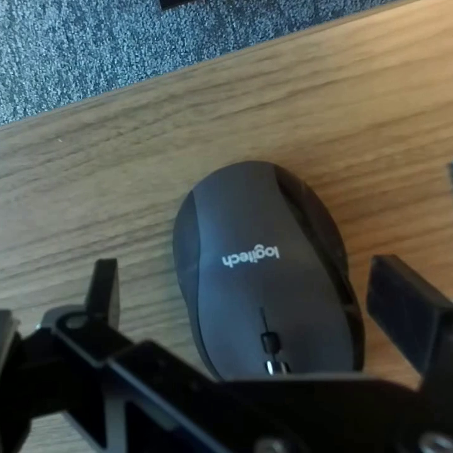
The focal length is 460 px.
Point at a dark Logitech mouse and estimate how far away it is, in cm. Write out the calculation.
Location: (259, 247)
Opposite edges: (183, 294), (346, 254)
Apparent size = sqrt((346 - 183)**2 + (294 - 254)**2) = 168 px
Physical size ~ 6.2 cm
Distance from the camera = focal length * physical size / apparent size = 460 * 6.2 / 168 = 17.0 cm
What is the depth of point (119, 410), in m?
0.094
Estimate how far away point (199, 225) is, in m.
0.178
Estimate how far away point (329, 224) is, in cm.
17.3
